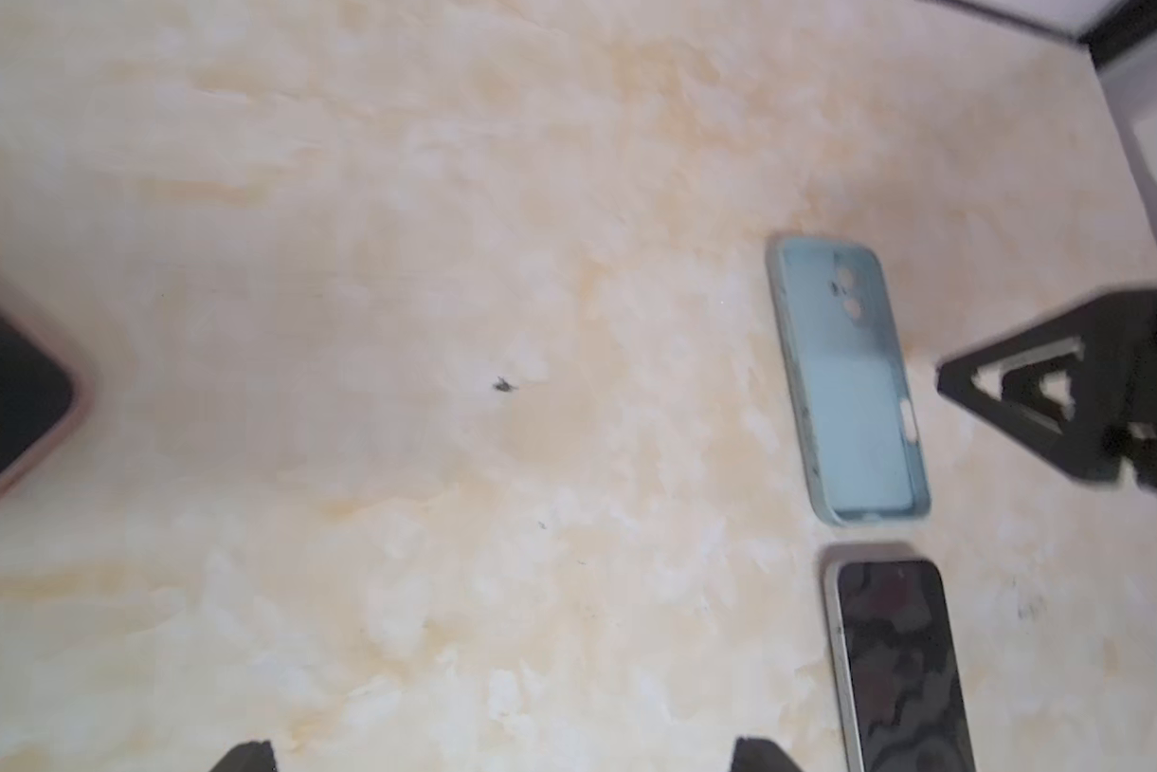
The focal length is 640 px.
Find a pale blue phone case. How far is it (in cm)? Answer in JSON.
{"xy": [840, 340], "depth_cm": 35.6}
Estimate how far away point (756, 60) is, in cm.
39.4
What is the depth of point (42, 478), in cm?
21.7
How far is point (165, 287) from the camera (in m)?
0.245
